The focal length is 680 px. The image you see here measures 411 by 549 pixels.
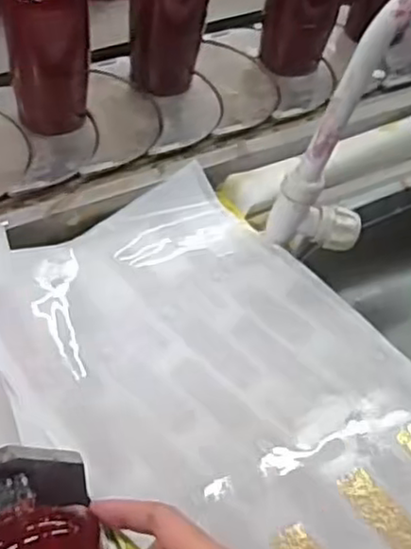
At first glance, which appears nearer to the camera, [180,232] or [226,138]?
[180,232]

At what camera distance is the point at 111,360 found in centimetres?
55.5

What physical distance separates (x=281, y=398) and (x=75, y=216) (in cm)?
25.8

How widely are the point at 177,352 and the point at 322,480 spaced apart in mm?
153

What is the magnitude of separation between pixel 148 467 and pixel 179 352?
10.9cm

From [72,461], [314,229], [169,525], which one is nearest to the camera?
[169,525]

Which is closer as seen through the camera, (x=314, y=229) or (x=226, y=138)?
(x=314, y=229)

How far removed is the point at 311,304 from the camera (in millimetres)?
617

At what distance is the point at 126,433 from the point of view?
20.22 inches

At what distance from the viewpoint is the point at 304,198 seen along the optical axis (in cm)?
61.8

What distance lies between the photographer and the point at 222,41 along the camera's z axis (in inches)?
33.43

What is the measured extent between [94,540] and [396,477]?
0.830 ft

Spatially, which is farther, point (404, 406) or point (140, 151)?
point (140, 151)

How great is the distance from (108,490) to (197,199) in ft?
1.05

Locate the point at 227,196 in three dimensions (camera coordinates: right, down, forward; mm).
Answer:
(20, -80, 700)

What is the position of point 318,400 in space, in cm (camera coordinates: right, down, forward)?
(8.8, 10.0, 55.1)

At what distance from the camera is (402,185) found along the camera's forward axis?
78.4cm

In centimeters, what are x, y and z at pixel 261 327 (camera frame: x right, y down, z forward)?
(4.7, 4.6, 59.7)

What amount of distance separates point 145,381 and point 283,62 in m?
0.47

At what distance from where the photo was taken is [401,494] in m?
0.51

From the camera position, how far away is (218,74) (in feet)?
2.70

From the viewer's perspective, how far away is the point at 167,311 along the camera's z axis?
0.60m

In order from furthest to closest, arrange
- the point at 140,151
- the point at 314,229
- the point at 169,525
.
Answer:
1. the point at 140,151
2. the point at 314,229
3. the point at 169,525
